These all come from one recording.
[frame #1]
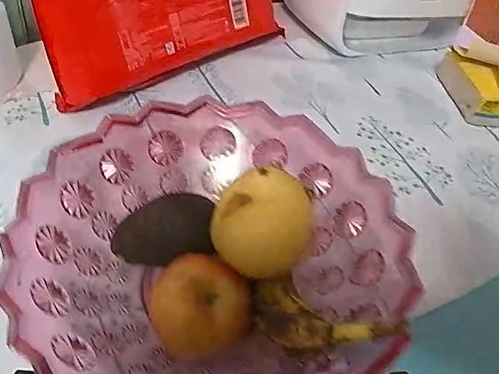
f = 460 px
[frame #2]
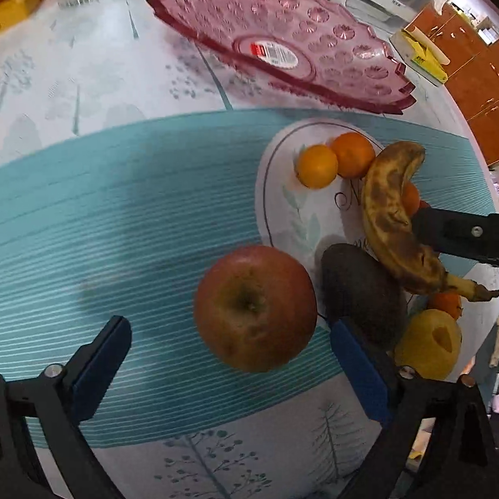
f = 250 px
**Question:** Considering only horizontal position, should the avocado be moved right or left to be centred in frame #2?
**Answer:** left

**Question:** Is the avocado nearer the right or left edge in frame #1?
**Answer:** left

